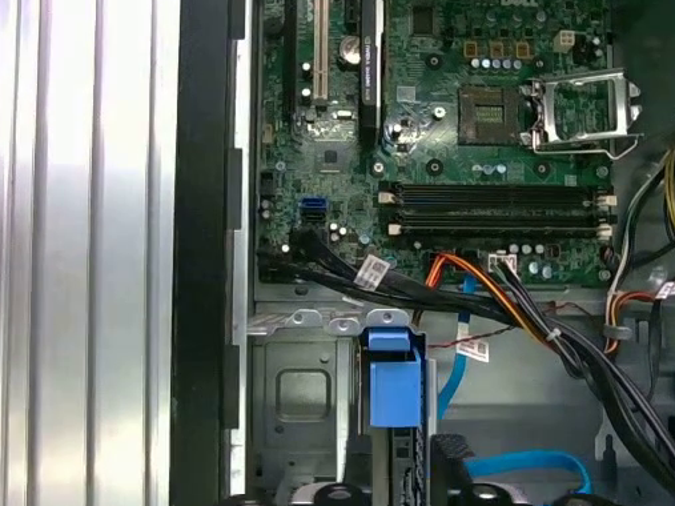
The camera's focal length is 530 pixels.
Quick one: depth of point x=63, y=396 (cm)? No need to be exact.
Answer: It's roughly 37 centimeters from the lens.
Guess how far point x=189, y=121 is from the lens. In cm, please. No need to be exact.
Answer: Close to 20 centimeters.
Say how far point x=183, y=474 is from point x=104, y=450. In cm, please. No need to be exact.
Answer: ~21 centimeters
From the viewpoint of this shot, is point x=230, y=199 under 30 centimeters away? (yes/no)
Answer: Yes
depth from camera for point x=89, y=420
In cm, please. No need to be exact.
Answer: Approximately 37 centimeters.
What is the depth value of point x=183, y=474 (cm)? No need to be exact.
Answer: Somewhere near 20 centimeters.
